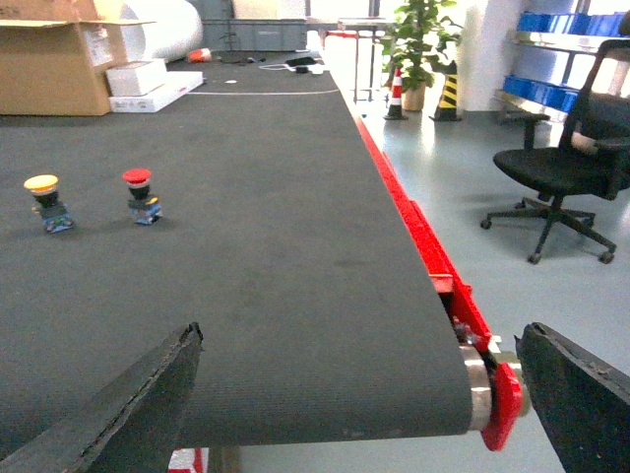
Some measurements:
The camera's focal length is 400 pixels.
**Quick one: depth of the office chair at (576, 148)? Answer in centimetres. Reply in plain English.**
Around 205.9 centimetres.

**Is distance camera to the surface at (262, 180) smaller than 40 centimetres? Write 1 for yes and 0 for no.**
0

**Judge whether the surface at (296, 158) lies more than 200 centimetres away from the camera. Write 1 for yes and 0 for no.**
0

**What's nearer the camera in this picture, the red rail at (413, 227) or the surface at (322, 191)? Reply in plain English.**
It looks like the red rail at (413, 227) is nearer.

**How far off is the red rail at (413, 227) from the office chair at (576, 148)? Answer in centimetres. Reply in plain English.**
My estimate is 193.6 centimetres.

